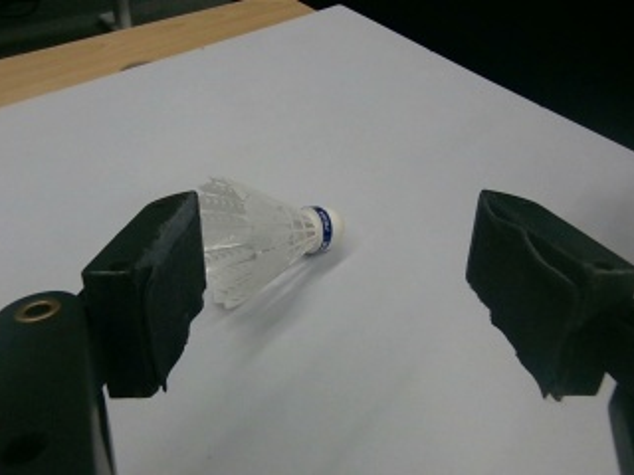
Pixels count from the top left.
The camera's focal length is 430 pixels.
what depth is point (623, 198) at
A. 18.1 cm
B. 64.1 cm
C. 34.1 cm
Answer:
C
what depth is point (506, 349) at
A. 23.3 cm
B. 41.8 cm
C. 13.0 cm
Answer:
A
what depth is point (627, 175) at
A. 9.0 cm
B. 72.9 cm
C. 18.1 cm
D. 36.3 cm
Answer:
D
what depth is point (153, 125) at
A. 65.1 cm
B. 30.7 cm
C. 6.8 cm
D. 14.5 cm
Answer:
B
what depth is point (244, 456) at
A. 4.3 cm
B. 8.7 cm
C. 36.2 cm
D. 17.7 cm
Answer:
D
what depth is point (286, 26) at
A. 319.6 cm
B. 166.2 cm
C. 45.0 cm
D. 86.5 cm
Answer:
C
